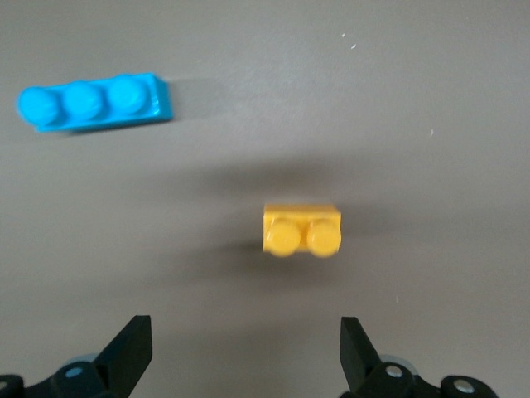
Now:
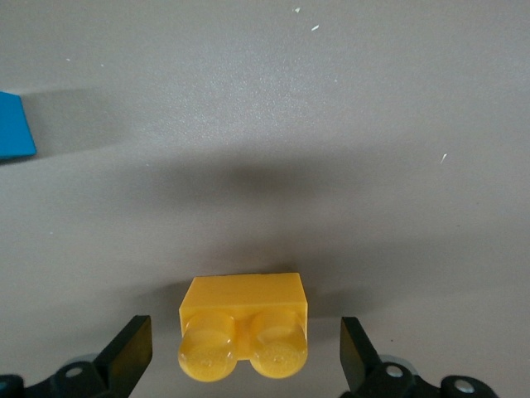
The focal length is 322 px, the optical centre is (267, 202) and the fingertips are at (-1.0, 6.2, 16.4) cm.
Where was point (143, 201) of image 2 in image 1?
[237, 152]
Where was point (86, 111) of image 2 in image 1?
[207, 92]
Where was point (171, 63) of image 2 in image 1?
[261, 65]
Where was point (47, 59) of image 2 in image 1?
[186, 59]
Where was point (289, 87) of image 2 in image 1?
[334, 84]
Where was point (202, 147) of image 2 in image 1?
[277, 119]
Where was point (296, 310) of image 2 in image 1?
[333, 218]
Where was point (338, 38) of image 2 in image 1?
[367, 54]
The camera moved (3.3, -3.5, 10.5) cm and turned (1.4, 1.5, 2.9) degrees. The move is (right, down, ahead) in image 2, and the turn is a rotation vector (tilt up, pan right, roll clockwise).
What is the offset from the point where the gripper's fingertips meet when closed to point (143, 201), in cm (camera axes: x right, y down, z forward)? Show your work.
In image 1: (237, 152)
Lens distortion: small
Corrected for the turn = (237, 152) rotated by (-1.4, -1.5, -2.9) degrees = (226, 162)
Parallax in x = 226 - 143 = 83 px
Pixels from centre = 226 - 267 = -41 px
Depth = (focal length * move right - pixels from centre * move ahead) / parallax = (322 * 3.3 - (-41) * 10.5) / 83 = (1062.6 - (-430.5)) / 83 = 1493.1 / 83 = 18.0 cm
Right of the camera = (x - centre x) * depth / focal length = (143 - 267) * 18.0 / 322 = -6.9 cm
Down from the camera = (y - centre y) * depth / focal length = (201 - 202) * 18.0 / 322 = -0.1 cm
Offset = (right, down, depth) - fingertips = (-6.9, -0.1, 18.0) - (-1.0, 6.2, 16.4) = (-5.9, -6.3, 1.6) cm
Between the fingers? no
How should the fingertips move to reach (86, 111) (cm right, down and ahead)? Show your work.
In image 1: (207, 92)
Lens distortion: small
Corrected for the turn = (207, 92) rotated by (-1.4, -1.5, -2.9) degrees = (193, 104)
Parallax in x = 193 - 86 = 107 px
Pixels from centre = 193 - 267 = -74 px
Depth = (focal length * move right - pixels from centre * move ahead) / parallax = (322 * 3.3 - (-74) * 10.5) / 107 = (1062.6 - (-777)) / 107 = 1839.6 / 107 = 17.2 cm
Right of the camera = (x - centre x) * depth / focal length = (86 - 267) * 17.2 / 322 = -9.7 cm
Down from the camera = (y - centre y) * depth / focal length = (111 - 202) * 17.2 / 322 = -4.9 cm
Offset = (right, down, depth) - fingertips = (-9.7, -4.9, 17.2) - (-1.0, 6.2, 16.4) = (-8.7, -11.1, 0.8) cm
Between the fingers? no
